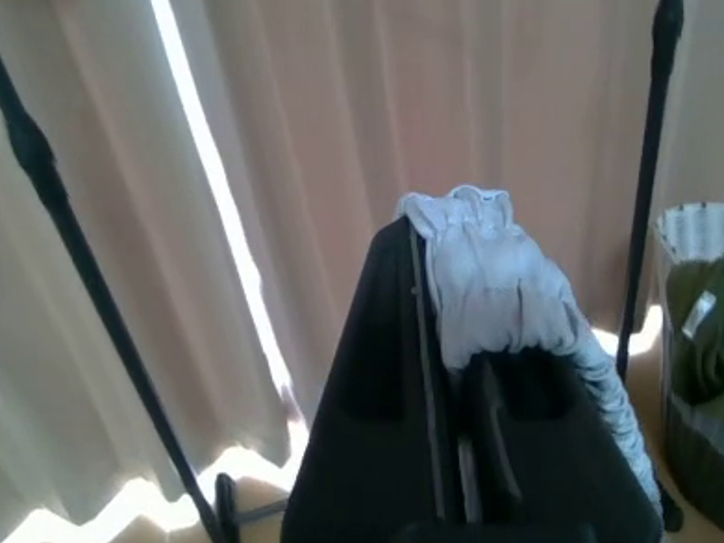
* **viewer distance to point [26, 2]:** 709 mm
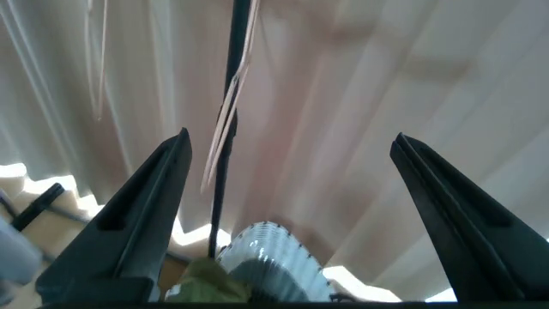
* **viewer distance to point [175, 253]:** 1030 mm
